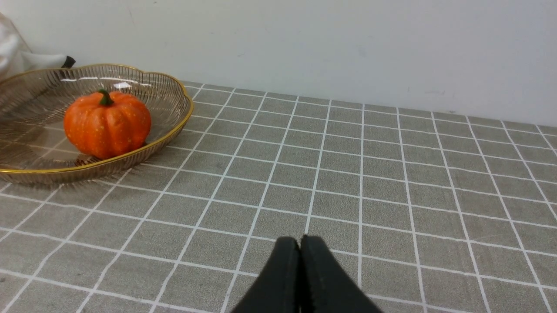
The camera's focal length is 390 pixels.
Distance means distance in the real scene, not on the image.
Tell me how far it is between point (350, 284) and point (404, 103). Answer: Looks like 52.5 cm.
What's the camera depth reading for point (318, 128)? Answer: Around 51.6 cm.
How far into the scene is point (21, 126), counting from the camera? Answer: The depth is 47.5 cm.
How far is point (350, 284) from where the picture was taken? Answer: It's roughly 8.6 cm from the lens.
Please tell me the depth of point (340, 165) as seen from the camera. Answer: Around 44.8 cm.
Now find how far point (105, 219) is from point (21, 126). Answer: approx 21.4 cm
Estimate how far from the lens point (105, 219) is. Answer: Point (105, 219) sits about 36.0 cm away.
